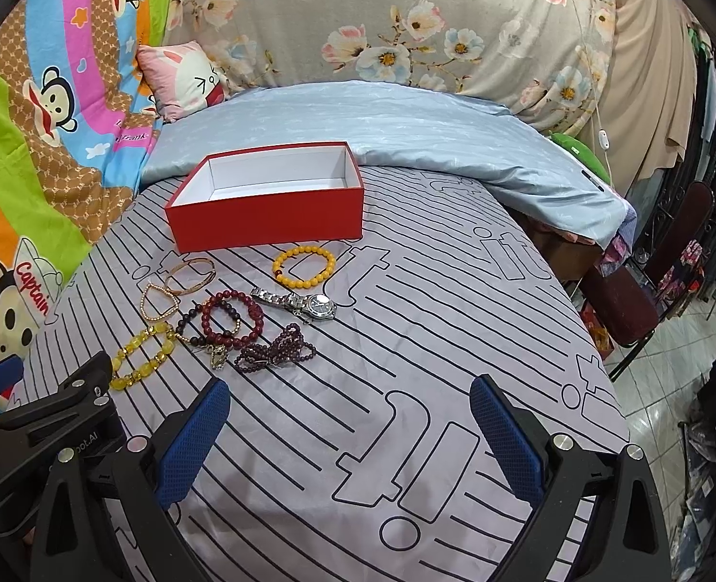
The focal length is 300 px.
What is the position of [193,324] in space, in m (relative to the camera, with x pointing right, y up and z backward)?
(-0.155, -0.031, -0.250)

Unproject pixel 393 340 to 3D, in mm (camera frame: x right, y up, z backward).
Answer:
(30, -42, -249)

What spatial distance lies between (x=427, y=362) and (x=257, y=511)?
0.561 feet

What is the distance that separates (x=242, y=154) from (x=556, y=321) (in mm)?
485

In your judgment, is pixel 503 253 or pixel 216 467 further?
pixel 503 253

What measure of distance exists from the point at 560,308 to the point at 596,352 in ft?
0.223

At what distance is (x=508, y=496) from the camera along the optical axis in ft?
0.500

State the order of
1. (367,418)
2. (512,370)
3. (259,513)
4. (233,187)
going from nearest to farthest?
(259,513) → (367,418) → (512,370) → (233,187)

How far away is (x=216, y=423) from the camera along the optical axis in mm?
93

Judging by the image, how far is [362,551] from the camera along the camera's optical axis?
131 mm

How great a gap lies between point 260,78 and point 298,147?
36.15 inches

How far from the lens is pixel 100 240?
34.1cm

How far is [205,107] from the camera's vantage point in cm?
84.7

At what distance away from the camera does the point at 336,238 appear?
1.119 ft

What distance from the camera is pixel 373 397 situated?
0.694ft

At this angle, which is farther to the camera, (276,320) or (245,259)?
(245,259)

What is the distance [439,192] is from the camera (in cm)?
44.8

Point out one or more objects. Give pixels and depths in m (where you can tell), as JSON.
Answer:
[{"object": "pale blue satin quilt", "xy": [397, 119], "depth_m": 0.685}, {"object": "pink cartoon pillow", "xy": [181, 78], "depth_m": 0.692}, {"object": "floral fabric backdrop", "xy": [397, 28]}, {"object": "bed", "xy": [445, 340], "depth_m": 0.250}]
